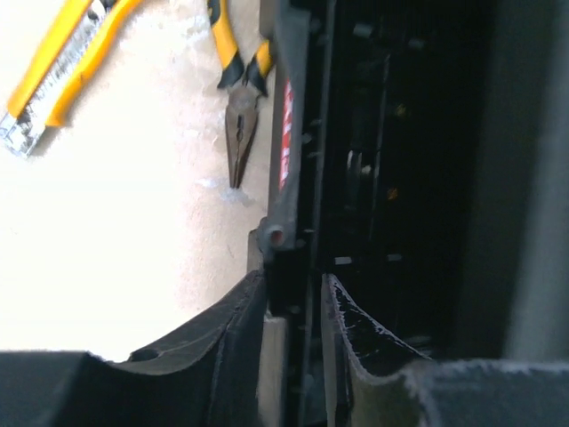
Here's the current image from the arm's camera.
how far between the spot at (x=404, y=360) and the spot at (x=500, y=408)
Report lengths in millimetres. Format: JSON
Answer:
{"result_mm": 41}
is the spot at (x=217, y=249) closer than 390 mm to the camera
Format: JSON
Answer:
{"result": true}
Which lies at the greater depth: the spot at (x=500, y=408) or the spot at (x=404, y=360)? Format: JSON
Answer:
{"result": "spot at (x=404, y=360)"}
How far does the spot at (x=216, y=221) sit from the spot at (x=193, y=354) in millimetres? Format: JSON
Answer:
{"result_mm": 212}
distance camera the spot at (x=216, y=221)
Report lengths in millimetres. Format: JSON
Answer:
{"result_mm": 281}
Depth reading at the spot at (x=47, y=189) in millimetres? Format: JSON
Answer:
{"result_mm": 254}
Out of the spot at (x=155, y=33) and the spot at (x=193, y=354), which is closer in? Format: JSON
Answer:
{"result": "spot at (x=193, y=354)"}
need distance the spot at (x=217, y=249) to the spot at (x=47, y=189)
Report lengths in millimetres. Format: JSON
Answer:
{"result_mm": 114}
